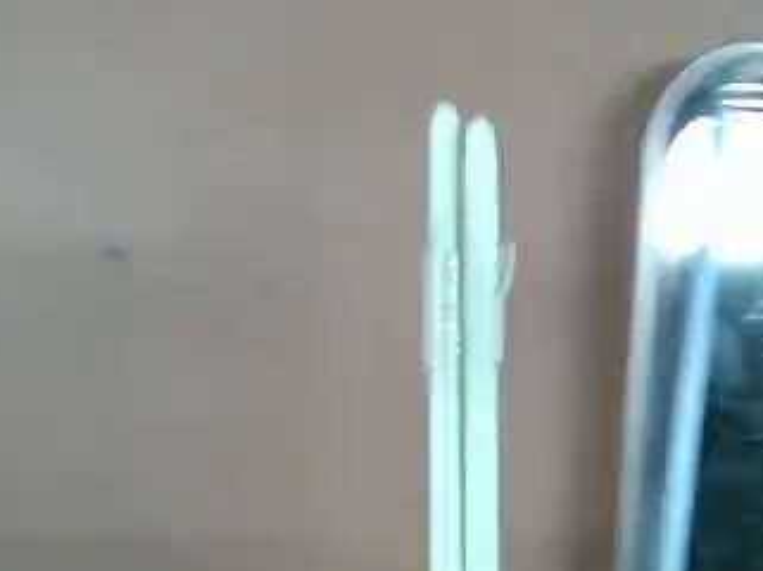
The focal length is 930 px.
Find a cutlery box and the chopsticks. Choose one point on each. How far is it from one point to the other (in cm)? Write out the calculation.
Cutlery box: at (654, 441), depth ≈ 26.2 cm
Chopsticks: at (464, 391), depth ≈ 14.8 cm
Difference in the image plane ≈ 4.8 cm
Depth difference = 26.2 - 14.8 = 11.4 cm
Straight-line distance = sqrt(difference in the image plane^2 + depth difference^2) = sqrt(4.8^2 + 11.4^2) = 12.4 cm
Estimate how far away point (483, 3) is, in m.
0.24
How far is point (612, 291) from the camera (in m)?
0.26
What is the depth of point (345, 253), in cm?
25.2
